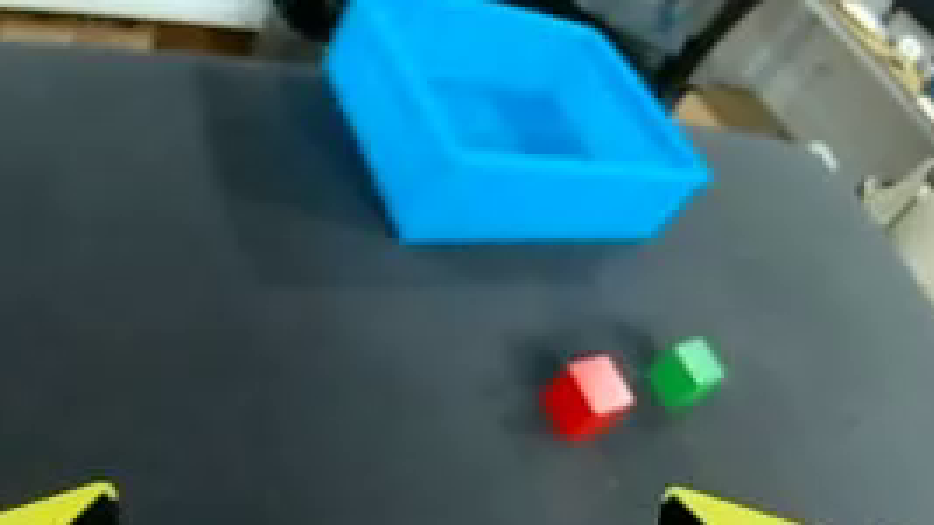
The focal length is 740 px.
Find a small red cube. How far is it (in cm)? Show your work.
Position in the image: (585, 393)
Edges: (549, 421), (622, 373)
Apparent size = sqrt((622 - 549)^2 + (421 - 373)^2) = 87 px
Real size ≈ 4.5 cm
Depth = focal length * real size / apparent size = 740 * 4.5 / 87 = 38.3 cm
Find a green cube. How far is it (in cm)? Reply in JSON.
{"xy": [687, 369], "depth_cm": 39.9}
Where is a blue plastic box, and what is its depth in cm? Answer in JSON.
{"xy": [501, 120], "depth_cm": 54.7}
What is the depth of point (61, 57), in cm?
39.0
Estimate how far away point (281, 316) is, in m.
0.34
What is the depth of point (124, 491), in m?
0.25
